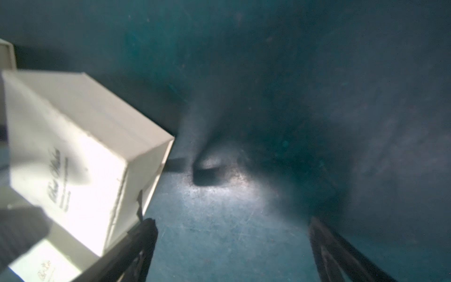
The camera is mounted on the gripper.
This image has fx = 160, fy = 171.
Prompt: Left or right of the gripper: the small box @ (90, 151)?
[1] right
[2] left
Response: 2

